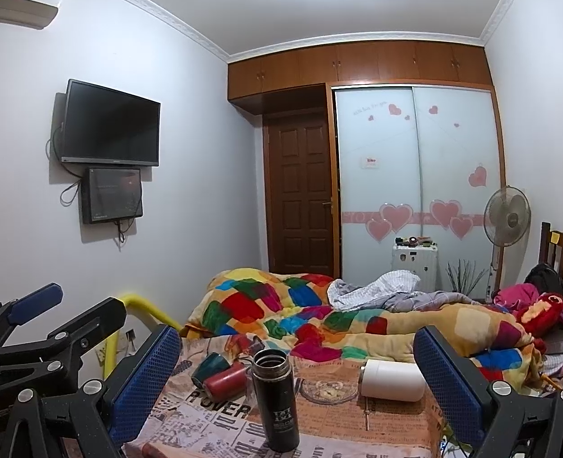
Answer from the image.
distance from camera to the spot at pixel [454, 284] (feet):
6.7
distance from camera to the spot at pixel [76, 174] (feet):
3.8
spatial distance the spot at pixel [366, 198] to the spot at pixel [354, 329] (feet):
5.2
the spot at pixel [366, 198] depth value (feet):
7.7
